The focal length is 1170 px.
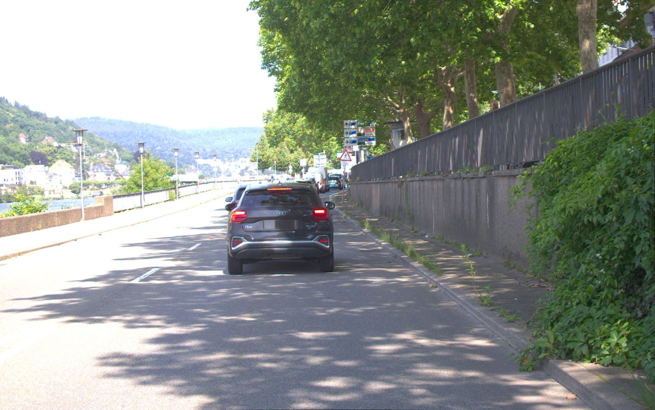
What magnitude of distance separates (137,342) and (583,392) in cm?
492

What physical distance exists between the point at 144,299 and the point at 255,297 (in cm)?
151

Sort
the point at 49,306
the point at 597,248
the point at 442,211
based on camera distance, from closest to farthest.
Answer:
the point at 597,248 → the point at 49,306 → the point at 442,211

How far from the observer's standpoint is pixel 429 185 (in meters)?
30.6

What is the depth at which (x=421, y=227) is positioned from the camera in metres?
32.1

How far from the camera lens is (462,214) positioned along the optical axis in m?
24.0

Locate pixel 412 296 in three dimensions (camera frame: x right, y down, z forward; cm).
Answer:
(114, 124, 1537)

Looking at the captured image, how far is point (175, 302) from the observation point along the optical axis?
1531 centimetres

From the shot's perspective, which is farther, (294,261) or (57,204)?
(57,204)

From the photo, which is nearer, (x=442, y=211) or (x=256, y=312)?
(x=256, y=312)

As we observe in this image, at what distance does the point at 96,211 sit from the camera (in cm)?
5444

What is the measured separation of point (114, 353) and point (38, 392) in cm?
208

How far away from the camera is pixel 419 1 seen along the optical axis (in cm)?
3110

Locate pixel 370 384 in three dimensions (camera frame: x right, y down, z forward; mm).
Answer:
(345, 1382, 8843)

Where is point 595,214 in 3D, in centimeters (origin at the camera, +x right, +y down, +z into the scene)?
(222, 11, 961)

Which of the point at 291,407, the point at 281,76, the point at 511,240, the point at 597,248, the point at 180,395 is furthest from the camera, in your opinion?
the point at 281,76

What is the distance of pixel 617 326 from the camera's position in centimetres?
923

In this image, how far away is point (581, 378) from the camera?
27.4ft

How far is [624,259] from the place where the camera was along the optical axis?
9435mm

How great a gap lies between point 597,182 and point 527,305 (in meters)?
2.47

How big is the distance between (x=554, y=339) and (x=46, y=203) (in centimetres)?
4111

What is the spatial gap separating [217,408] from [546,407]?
2.25m

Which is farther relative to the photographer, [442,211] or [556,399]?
[442,211]
